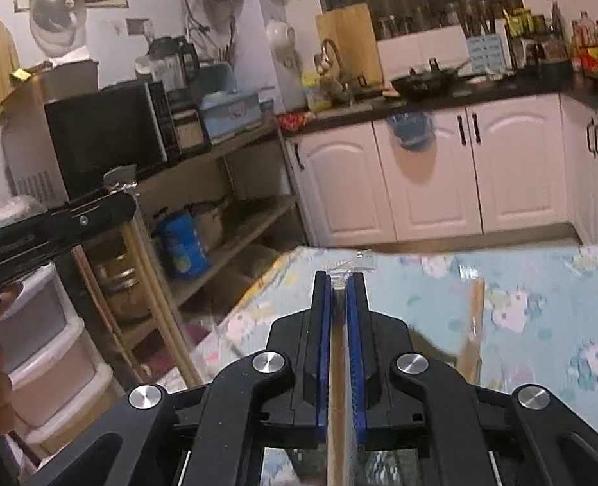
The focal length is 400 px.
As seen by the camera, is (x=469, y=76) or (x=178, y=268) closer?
(x=178, y=268)

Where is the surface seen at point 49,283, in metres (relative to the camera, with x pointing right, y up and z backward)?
(-0.624, -0.121, -0.839)

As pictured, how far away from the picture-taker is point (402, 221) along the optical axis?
1.775 meters

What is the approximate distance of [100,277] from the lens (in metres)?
0.964

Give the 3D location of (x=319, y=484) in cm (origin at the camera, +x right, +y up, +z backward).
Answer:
(1.3, -24.2, -34.0)

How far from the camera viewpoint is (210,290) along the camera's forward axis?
1454mm

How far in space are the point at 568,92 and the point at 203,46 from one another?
1704 mm

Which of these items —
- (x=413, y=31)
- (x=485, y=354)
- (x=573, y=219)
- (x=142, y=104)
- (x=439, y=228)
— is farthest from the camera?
(x=413, y=31)

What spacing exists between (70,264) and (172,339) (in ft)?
2.834

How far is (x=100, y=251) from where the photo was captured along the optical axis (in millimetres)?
1040

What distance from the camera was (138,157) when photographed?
3.546 feet

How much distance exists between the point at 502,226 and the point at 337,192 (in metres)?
0.784

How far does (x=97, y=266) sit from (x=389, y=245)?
1.322 m

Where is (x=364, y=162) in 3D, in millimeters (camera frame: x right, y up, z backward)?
(290, 353, -1701)

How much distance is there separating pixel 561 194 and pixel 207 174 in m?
1.641

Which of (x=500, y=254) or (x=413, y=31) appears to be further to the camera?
(x=413, y=31)

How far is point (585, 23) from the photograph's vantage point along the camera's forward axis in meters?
1.183

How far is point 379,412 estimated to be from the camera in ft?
0.233

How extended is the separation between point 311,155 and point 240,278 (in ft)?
2.213

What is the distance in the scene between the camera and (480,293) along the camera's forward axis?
0.276 metres

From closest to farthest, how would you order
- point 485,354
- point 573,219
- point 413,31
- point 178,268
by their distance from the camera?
point 485,354
point 178,268
point 573,219
point 413,31

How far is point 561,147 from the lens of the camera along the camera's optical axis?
4.329ft

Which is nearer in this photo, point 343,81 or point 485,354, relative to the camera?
point 485,354
